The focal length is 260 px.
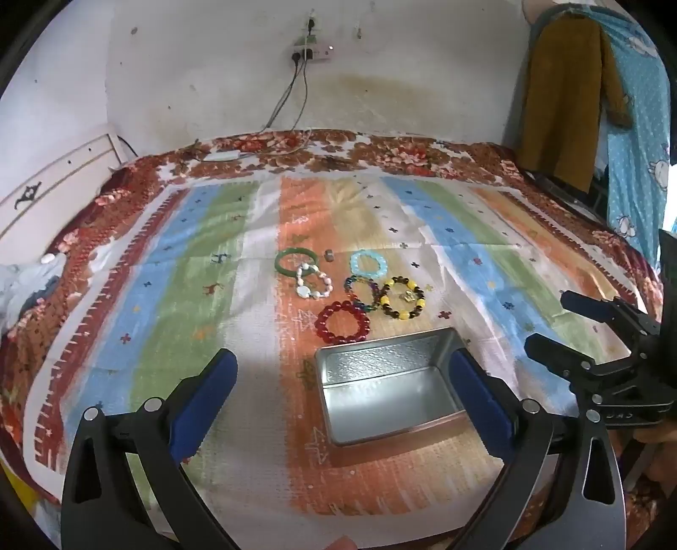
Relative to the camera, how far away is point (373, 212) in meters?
0.58

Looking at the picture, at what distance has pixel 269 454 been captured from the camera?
193 millimetres

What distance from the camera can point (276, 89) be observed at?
84.2cm

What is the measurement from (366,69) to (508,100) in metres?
0.83

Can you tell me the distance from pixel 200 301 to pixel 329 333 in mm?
195

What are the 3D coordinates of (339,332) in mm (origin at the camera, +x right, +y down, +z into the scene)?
(-5, 66, 320)

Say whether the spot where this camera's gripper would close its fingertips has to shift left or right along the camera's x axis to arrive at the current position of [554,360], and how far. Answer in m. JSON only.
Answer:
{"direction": "right", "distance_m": 0.127}

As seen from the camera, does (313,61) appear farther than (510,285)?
Yes

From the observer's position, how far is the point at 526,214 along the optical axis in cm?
73.1

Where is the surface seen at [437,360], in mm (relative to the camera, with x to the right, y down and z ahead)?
(104, 90, 266)

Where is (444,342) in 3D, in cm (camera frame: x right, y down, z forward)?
(10.4, 6.4, 24.9)

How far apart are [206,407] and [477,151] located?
137.1 centimetres

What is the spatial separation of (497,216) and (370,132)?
688mm

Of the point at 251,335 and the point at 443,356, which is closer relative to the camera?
the point at 443,356

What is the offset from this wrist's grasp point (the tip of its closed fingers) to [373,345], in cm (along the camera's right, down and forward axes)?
(2.8, 2.6, 10.0)

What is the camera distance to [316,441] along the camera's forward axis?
21.0 centimetres

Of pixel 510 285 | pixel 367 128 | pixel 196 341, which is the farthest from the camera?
pixel 367 128

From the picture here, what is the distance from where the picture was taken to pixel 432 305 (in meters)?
0.37

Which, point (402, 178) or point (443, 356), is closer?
point (443, 356)

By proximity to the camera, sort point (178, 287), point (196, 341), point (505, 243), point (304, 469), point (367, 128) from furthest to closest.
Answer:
point (367, 128), point (505, 243), point (178, 287), point (196, 341), point (304, 469)

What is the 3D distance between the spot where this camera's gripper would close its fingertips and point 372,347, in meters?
0.11

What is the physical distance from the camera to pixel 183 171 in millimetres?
765

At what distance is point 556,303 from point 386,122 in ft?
3.36

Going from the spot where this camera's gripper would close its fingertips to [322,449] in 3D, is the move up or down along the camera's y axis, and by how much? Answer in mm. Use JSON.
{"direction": "down", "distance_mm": 123}

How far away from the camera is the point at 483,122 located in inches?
41.49

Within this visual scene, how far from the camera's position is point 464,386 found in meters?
0.09

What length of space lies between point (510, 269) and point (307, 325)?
422 mm
